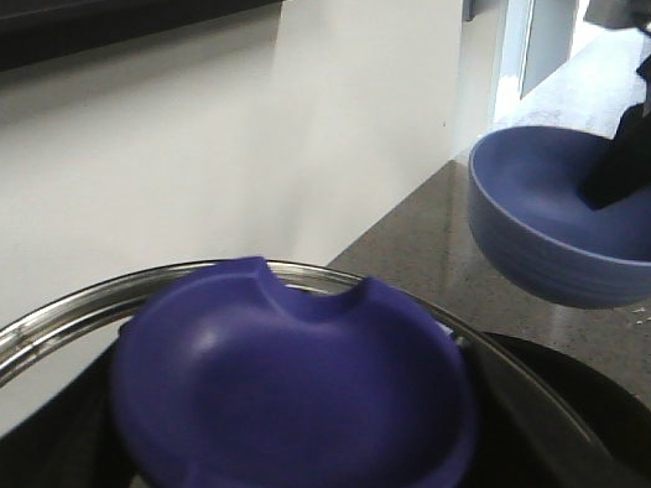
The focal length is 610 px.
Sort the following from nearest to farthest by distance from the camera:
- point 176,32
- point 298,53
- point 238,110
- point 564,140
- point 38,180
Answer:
point 38,180, point 176,32, point 564,140, point 238,110, point 298,53

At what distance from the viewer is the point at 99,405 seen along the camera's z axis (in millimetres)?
85

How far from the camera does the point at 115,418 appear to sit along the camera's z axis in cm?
8.5

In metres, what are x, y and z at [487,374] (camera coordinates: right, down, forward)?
(0.024, 0.019, 0.094)

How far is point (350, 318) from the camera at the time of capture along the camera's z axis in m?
0.10

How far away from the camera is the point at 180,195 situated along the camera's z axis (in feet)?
1.44

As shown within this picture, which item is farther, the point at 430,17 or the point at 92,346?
the point at 430,17

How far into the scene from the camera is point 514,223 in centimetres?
34.8

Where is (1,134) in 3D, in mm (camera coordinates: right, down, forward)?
(-170, -57, 313)

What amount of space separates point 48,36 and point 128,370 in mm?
212

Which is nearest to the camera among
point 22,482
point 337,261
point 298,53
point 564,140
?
point 22,482

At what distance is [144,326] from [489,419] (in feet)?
0.17

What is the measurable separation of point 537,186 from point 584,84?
32.42 inches

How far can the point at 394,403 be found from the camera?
9.6 cm

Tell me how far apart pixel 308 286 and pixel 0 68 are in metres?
0.16

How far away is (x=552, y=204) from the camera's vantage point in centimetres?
44.2

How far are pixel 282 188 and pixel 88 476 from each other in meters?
0.48

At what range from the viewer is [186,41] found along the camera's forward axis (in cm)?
40.2

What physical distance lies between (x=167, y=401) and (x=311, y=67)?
18.78 inches

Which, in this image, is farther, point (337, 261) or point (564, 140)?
point (337, 261)

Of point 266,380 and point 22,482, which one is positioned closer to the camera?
point 22,482

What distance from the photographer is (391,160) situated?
726 mm

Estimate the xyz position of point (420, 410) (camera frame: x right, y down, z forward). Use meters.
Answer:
(0.014, 0.025, 0.094)
